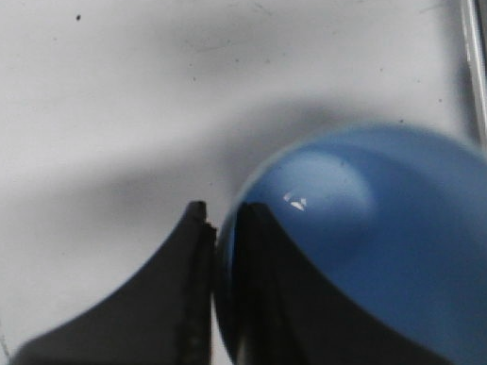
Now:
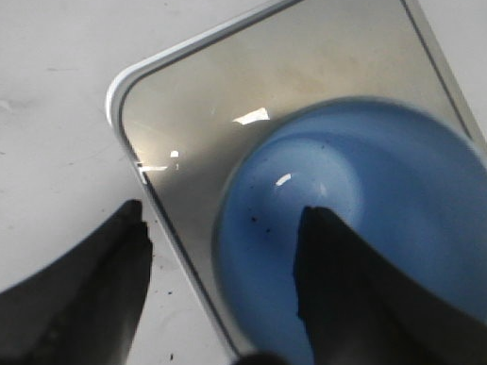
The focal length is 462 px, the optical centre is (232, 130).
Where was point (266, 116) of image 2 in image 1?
out of view
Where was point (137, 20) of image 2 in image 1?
out of view
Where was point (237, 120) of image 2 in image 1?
out of view
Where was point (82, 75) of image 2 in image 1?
out of view
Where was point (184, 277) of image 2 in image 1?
hidden
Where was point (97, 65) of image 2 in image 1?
out of view
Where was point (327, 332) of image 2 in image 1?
on the gripper
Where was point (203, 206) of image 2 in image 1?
out of view
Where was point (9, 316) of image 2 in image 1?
on the gripper
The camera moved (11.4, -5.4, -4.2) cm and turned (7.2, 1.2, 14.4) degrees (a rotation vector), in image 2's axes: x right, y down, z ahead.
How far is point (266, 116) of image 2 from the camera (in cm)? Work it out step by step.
In image 1: out of view, so can't triangulate
Depth ≈ 19.3 cm
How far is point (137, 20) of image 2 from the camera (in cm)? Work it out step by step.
In image 1: out of view, so can't triangulate
Depth ≈ 22.8 cm
